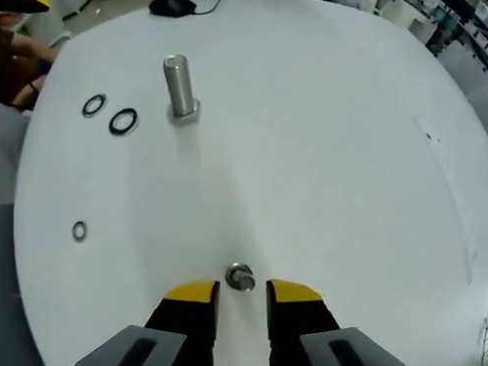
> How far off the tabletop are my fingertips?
2.4 centimetres
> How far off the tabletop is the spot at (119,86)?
0.0 centimetres
